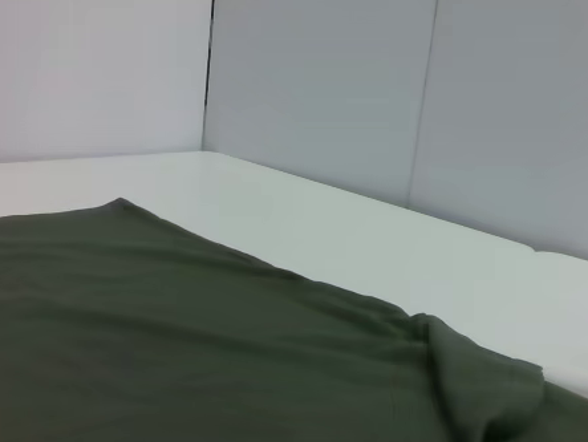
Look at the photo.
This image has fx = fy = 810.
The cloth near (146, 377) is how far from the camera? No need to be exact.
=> About 52 cm.
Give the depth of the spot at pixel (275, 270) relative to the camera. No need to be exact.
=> About 74 cm.
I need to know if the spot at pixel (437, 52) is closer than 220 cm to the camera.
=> Yes
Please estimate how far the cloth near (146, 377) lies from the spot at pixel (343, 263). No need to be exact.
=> Around 32 cm.
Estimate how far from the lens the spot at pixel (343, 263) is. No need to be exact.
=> 80 cm or so.
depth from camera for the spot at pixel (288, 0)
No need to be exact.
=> Maybe 113 cm.
